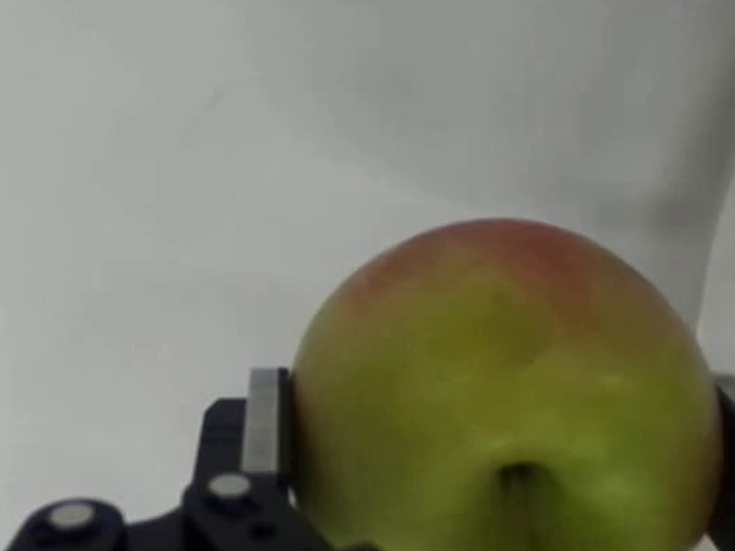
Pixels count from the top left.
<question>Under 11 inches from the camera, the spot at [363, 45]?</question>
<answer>Yep.</answer>
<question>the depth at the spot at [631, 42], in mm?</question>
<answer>Approximately 205 millimetres.</answer>
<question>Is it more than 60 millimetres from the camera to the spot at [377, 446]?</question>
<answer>Yep.</answer>
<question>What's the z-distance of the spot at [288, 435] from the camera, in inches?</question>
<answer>Roughly 5.6 inches from the viewpoint.</answer>
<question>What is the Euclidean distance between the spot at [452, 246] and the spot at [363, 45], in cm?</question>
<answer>The distance is about 7.2 centimetres.</answer>
